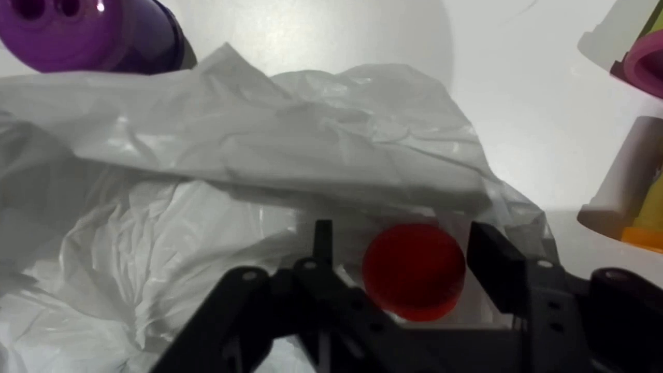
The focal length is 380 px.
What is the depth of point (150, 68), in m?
0.16
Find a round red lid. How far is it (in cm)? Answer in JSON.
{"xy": [414, 272], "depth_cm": 15.8}
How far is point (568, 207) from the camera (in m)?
0.19
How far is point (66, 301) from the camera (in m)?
0.19
